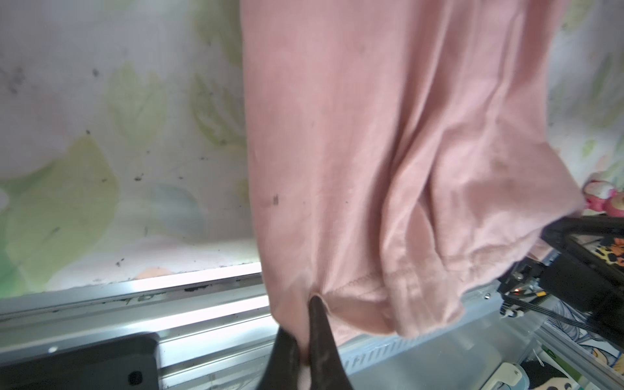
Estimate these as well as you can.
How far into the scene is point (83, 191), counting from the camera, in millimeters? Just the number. 88
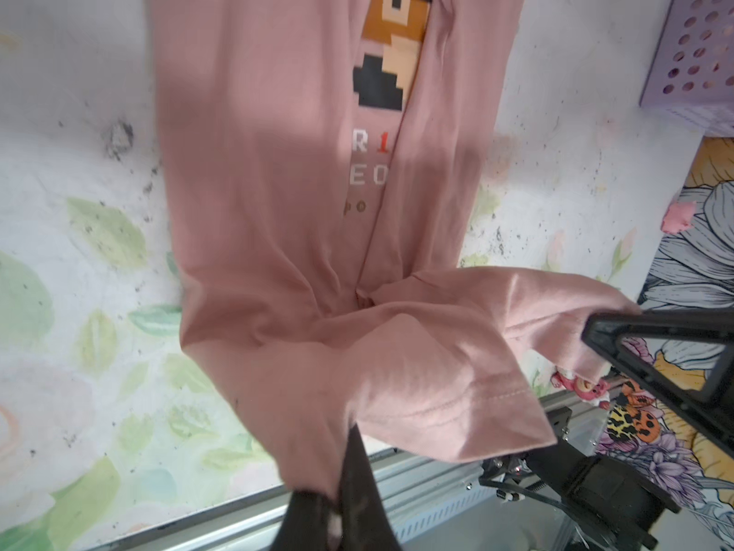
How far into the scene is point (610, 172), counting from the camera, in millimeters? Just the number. 406
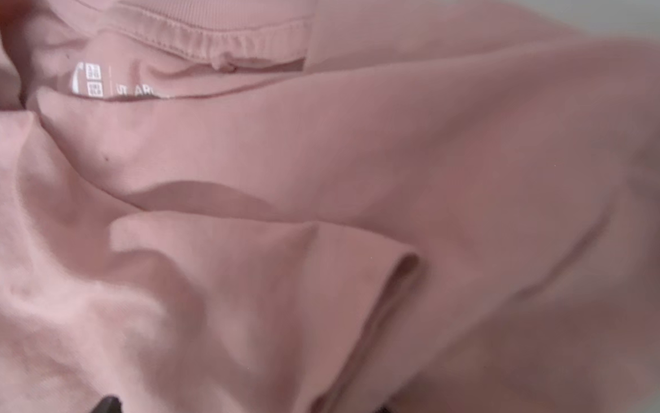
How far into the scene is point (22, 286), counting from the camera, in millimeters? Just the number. 116
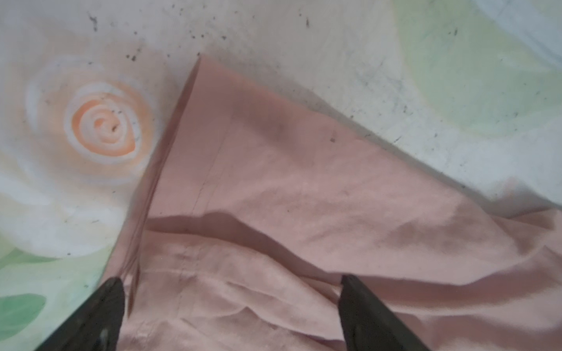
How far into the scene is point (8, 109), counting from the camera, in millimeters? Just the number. 83
